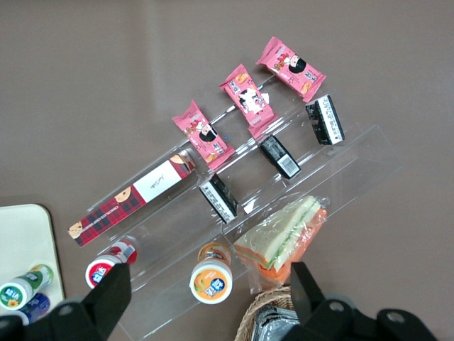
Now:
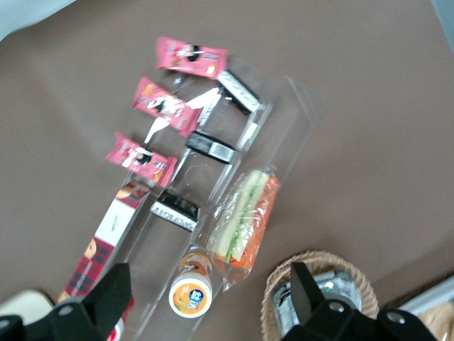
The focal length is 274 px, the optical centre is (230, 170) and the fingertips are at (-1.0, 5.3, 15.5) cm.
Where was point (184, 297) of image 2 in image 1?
[207, 281]
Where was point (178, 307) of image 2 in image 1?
[196, 288]
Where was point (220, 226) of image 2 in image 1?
[263, 231]
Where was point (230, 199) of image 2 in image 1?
[274, 211]
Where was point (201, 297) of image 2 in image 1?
[221, 288]
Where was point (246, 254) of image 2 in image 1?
[283, 268]
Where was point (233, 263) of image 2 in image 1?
[266, 272]
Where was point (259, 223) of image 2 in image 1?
[301, 246]
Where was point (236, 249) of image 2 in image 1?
[277, 261]
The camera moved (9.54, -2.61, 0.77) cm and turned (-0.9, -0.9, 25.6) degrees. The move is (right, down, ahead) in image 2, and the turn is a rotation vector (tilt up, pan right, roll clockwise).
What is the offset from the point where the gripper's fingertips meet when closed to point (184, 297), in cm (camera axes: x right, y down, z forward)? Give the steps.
Same point in image 1: (207, 281)
Lens distortion: small
Without the rotation = (207, 281) rotated by (0.9, 0.9, -25.6) degrees = (260, 274)
Parallax in x = 260 - 184 = 76 px
Pixels from centre = 260 - 230 = 30 px
Depth = (focal length * move right - pixels from centre * move ahead) / parallax = (274 * 9.54 - 30 * 0.77) / 76 = (2613.96 - 23.1) / 76 = 2590.86 / 76 = 34.1 cm
Right of the camera = (x - centre x) * depth / focal length = (184 - 230) * 34.1 / 274 = -5.7 cm
Down from the camera = (y - centre y) * depth / focal length = (297 - 170) * 34.1 / 274 = 15.8 cm
From the fingertips = (right, down, depth) - fingertips = (-5.7, 15.8, 34.1) - (-1.0, 5.3, 15.5) = (-4.7, 10.5, 18.6) cm
Between the fingers? no
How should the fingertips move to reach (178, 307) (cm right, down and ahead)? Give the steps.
Same point in image 1: (196, 288)
Lens distortion: small
Without the rotation = (196, 288) rotated by (0.9, 0.9, -25.6) degrees = (253, 285)
Parallax in x = 253 - 178 = 75 px
Pixels from centre = 253 - 230 = 23 px
Depth = (focal length * move right - pixels from centre * move ahead) / parallax = (274 * 9.54 - 23 * 0.77) / 75 = (2613.96 - 17.71) / 75 = 2596.25 / 75 = 34.6 cm
Right of the camera ≈ -6.6 cm
Down from the camera ≈ 17.5 cm
From the fingertips = (right, down, depth) - fingertips = (-6.6, 17.5, 34.6) - (-1.0, 5.3, 15.5) = (-5.6, 12.2, 19.1) cm
Between the fingers? no
